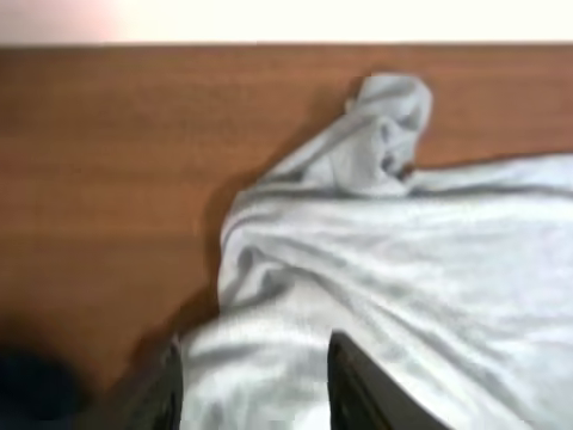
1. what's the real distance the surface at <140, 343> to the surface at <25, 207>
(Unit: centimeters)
13.6cm.
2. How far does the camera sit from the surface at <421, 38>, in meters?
0.311m.
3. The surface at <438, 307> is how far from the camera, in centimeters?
29.4cm.
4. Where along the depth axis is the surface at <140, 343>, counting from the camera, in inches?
10.8in.
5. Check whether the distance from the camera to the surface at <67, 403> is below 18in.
Yes.
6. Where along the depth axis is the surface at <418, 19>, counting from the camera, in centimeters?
28.5cm.
